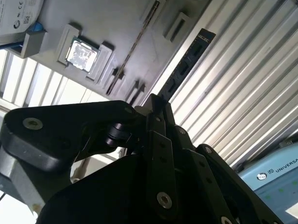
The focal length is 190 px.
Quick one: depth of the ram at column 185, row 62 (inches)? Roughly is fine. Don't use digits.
Five inches
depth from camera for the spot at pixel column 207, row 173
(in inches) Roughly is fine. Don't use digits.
Three inches
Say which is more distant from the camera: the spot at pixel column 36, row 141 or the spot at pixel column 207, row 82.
The spot at pixel column 207, row 82
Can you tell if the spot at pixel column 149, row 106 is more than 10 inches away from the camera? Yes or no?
No
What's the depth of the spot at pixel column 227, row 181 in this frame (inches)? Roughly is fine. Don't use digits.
Four inches
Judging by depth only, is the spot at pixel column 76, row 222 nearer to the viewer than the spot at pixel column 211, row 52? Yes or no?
Yes
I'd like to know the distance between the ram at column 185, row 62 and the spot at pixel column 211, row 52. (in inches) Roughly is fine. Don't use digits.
Six inches
